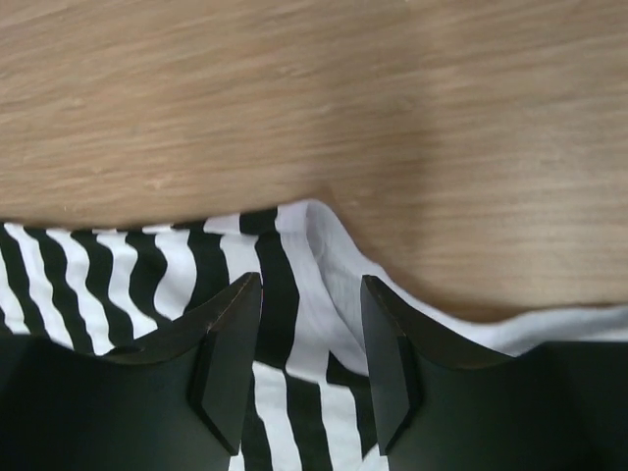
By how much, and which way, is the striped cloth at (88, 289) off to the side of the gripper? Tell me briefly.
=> 13.6 centimeters left, approximately.
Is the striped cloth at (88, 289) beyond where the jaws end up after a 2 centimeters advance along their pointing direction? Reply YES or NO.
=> YES
